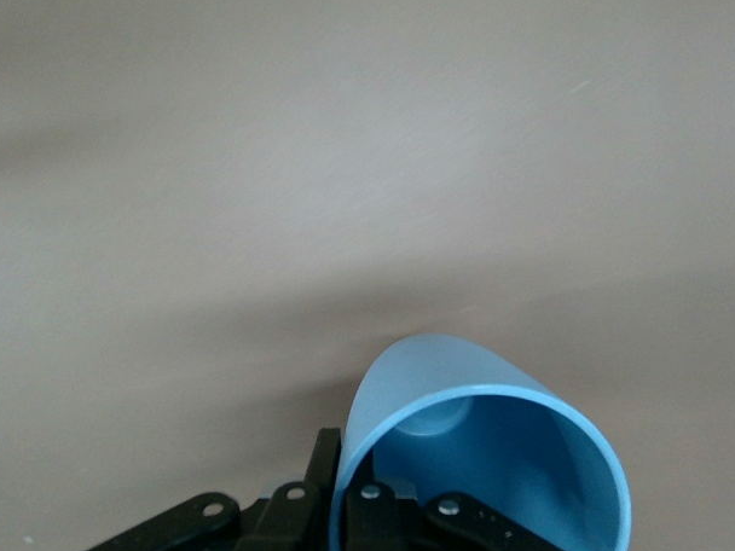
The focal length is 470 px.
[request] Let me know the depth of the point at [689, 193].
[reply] About 28 centimeters
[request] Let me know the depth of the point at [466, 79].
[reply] About 27 centimeters
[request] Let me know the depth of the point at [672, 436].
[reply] About 30 centimeters
